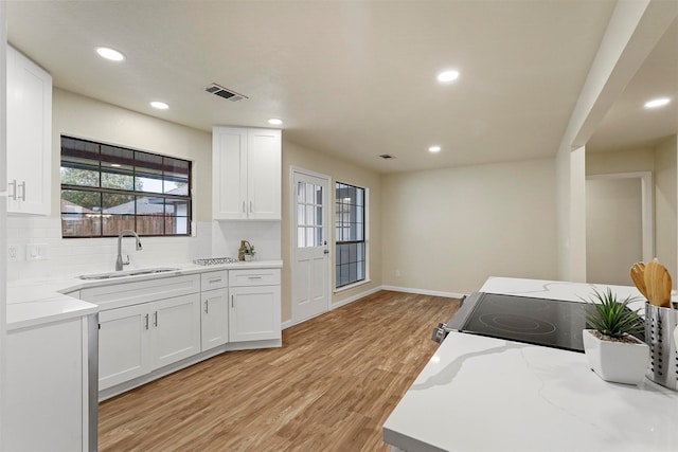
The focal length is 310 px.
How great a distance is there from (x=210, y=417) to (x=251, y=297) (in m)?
1.29

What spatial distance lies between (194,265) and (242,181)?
3.35 feet

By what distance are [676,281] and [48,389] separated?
588 cm

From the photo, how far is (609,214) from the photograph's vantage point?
537 cm

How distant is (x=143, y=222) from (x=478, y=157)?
4.66 m

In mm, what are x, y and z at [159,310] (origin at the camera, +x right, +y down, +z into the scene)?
(-1528, 721, 2641)

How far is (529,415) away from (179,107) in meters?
3.29

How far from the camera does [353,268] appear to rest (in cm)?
580

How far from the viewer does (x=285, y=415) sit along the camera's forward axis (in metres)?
2.14

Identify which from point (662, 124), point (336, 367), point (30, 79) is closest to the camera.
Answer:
point (30, 79)

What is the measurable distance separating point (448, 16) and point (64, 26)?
2139mm

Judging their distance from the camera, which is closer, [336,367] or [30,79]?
[30,79]

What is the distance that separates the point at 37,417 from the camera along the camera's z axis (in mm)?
1369

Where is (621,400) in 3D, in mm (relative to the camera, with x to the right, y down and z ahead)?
(630, 390, 692)

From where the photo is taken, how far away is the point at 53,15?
165cm

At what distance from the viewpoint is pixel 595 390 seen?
2.42 ft

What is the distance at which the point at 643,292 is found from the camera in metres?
0.85

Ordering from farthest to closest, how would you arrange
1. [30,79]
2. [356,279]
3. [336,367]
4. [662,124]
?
[356,279]
[662,124]
[336,367]
[30,79]

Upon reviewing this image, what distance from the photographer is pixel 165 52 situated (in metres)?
2.00

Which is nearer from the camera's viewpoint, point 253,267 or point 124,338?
point 124,338

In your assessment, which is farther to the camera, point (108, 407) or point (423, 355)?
point (423, 355)

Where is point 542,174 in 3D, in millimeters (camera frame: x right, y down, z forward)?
(3239, -824, 4930)

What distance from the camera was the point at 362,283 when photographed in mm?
5758
